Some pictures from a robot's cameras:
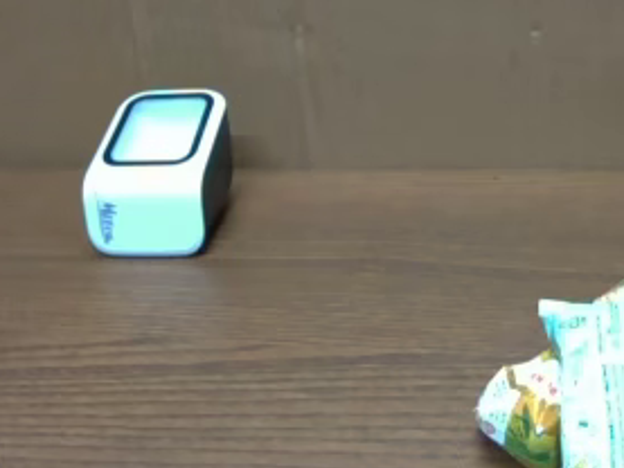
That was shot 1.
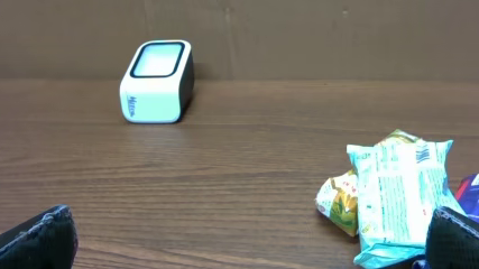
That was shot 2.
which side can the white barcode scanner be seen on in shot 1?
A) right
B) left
B)
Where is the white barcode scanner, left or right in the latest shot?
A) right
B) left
B)
